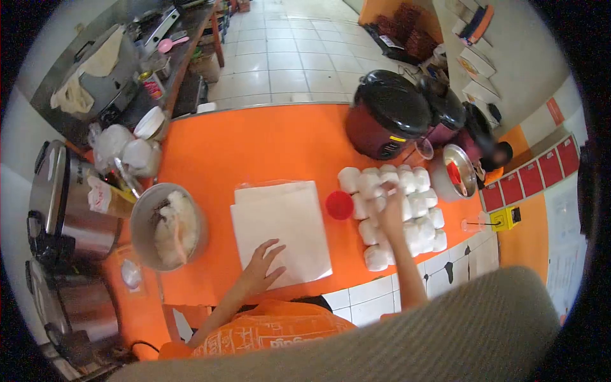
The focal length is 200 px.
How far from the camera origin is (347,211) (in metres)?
0.570

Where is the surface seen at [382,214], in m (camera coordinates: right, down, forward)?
(0.207, 0.057, 0.422)

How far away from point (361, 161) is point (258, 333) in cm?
63.7

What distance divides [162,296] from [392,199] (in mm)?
732

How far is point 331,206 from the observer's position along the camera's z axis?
1.849ft

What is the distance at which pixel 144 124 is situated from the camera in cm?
51.9

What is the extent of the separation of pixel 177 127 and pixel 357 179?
0.656 m

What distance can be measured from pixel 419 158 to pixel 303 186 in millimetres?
484

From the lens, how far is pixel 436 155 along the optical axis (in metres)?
0.638

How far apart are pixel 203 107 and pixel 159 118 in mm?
200

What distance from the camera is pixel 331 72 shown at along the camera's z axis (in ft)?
6.029

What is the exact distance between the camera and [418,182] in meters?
0.568

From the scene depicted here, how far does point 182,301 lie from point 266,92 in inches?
74.12

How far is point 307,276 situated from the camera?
0.533 metres

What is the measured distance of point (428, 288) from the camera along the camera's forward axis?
1.335 meters

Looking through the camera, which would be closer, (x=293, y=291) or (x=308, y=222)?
(x=293, y=291)

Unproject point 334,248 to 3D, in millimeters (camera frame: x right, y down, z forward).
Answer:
(119, 173, 557)

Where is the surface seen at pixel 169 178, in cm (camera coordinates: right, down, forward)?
(-43.9, -4.0, 58.5)

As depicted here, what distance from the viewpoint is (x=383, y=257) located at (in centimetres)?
52.5
